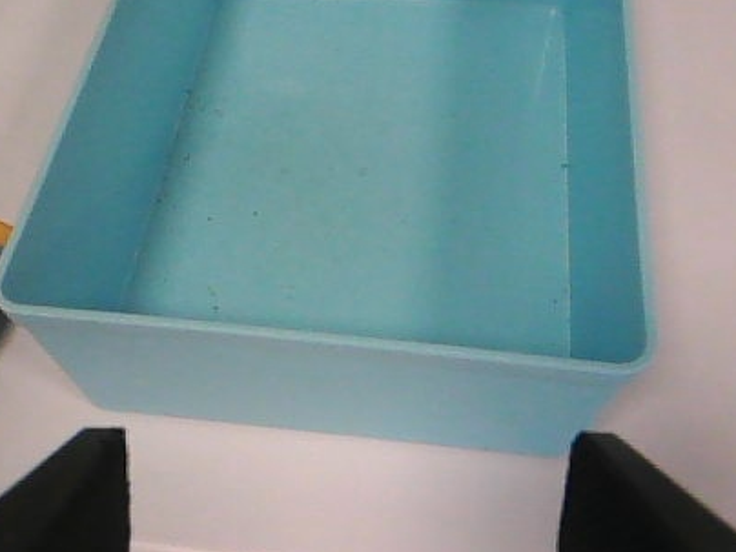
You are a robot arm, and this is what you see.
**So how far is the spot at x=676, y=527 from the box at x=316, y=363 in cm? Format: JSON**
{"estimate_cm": 24.5}

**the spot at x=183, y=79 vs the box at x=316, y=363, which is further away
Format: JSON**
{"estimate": "spot at x=183, y=79"}

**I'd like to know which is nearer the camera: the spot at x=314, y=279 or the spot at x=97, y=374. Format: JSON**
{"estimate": "spot at x=97, y=374"}

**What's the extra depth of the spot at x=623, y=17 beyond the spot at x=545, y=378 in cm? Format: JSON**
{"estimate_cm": 9.8}

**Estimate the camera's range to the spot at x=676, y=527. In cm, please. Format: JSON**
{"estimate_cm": 8.9}

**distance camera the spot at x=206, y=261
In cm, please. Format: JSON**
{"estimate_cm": 44.8}

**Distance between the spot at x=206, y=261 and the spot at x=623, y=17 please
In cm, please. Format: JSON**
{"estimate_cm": 22.8}

